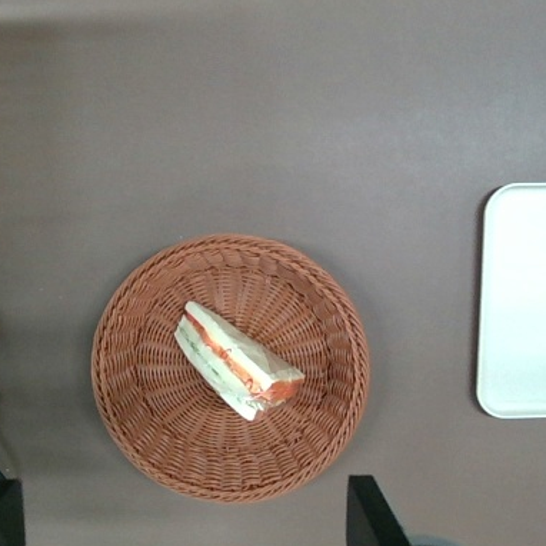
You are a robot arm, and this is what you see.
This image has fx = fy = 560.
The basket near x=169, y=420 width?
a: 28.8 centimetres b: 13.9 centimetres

a

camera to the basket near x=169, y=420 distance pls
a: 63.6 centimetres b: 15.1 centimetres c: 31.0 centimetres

a

